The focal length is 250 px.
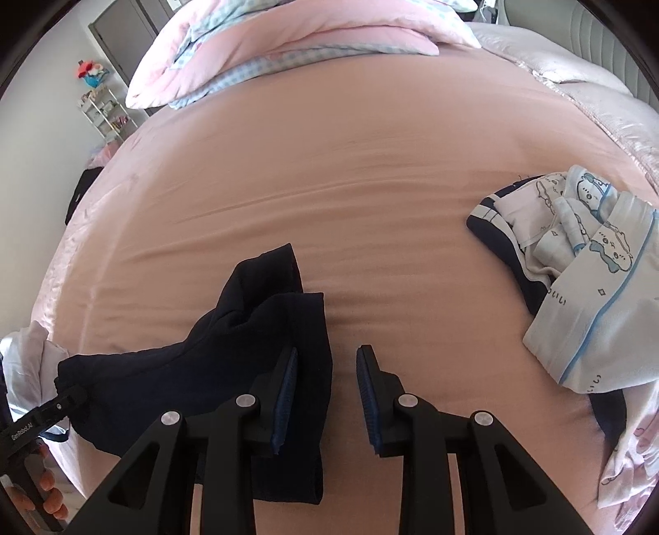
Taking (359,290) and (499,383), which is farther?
(359,290)

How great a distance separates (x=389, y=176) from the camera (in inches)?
7.15

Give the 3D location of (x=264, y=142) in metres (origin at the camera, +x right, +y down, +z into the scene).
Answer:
(-0.078, -0.172, 0.263)

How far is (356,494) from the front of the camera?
0.095m

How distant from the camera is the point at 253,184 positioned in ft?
0.733

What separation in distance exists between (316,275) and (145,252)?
0.709ft

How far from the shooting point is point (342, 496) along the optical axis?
0.096 meters

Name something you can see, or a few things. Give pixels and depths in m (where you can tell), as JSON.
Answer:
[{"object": "dark navy garment", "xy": [231, 350], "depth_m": 0.118}, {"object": "pink quilt", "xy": [288, 45]}]

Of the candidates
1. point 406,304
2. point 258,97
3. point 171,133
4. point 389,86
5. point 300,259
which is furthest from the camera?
point 171,133

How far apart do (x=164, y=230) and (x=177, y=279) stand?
0.089 m

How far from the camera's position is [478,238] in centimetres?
13.8

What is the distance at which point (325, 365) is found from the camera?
0.370ft

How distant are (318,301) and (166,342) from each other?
0.447 ft

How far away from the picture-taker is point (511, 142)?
171 mm

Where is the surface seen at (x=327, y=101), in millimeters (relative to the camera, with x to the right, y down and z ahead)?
(-3, -255, 283)

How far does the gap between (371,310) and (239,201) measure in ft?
0.531

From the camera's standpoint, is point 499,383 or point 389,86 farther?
point 389,86

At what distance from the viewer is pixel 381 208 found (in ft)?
0.551
